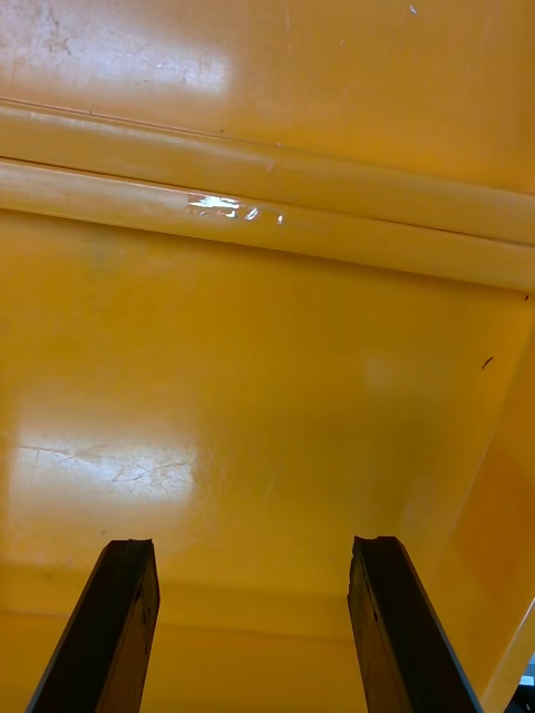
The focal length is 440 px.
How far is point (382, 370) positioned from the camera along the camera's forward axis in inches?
9.15

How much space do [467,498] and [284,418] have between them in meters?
0.126

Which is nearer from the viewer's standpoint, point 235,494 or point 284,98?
point 284,98

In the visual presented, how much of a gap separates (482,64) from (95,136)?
16.4 centimetres

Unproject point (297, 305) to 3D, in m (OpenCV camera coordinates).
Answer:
(0.020, -0.020, 0.219)

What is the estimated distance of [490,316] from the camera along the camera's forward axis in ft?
0.732

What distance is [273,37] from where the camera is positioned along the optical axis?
7.06 inches

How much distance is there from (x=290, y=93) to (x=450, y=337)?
141 millimetres

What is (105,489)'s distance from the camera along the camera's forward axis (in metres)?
0.256

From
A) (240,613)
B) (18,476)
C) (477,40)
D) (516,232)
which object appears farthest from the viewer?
(240,613)

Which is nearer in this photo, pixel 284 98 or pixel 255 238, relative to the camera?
pixel 255 238

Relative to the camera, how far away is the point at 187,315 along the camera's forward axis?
0.220 metres

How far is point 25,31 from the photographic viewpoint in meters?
0.177

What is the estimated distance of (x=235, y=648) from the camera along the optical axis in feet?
0.970

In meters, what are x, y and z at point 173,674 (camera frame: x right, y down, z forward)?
(-0.054, 0.214, 0.282)

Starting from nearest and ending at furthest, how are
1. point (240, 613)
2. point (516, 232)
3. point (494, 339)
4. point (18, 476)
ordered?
point (516, 232), point (494, 339), point (18, 476), point (240, 613)

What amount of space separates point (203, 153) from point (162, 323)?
0.336ft

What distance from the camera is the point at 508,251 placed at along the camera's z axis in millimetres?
147

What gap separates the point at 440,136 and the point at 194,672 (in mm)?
344

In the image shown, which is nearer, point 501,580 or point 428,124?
point 428,124

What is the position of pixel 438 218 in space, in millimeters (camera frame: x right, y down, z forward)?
(60, -42, 143)

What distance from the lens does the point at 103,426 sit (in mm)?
241

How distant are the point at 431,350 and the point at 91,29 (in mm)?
213
